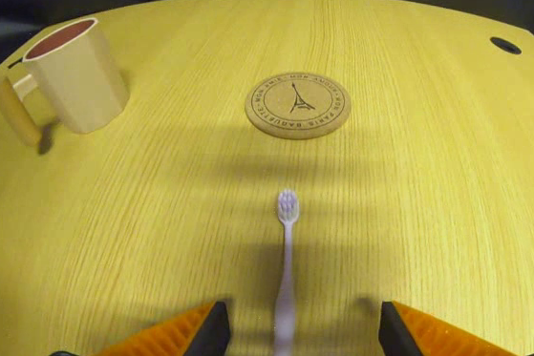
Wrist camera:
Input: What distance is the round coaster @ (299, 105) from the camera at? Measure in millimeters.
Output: about 266 millimeters
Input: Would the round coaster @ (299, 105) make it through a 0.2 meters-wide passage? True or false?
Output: true
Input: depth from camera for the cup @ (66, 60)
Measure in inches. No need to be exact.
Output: about 7 inches
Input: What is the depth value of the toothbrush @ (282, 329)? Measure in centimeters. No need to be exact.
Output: about 15 centimeters
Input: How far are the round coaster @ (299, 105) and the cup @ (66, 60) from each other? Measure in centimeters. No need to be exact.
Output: about 22 centimeters
